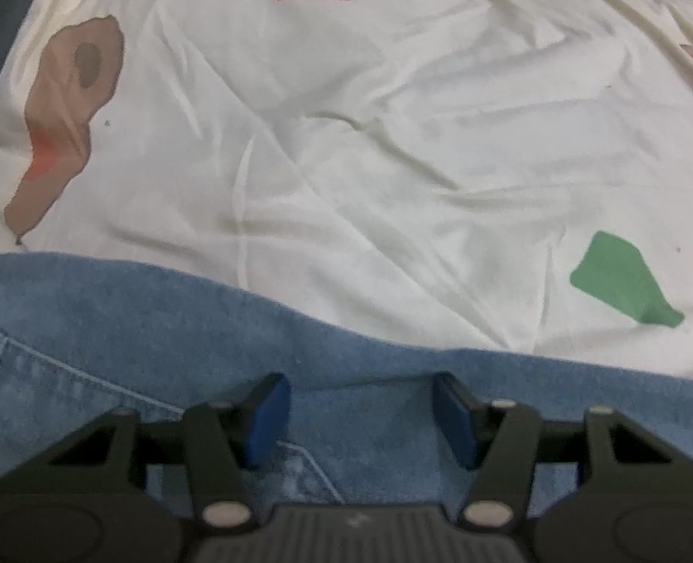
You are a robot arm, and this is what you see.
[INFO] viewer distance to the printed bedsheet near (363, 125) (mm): 185
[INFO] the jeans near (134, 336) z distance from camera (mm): 134
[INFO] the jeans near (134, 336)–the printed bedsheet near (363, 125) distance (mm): 125
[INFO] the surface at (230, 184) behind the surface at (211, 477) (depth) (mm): 106
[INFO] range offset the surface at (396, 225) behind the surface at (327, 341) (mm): 33
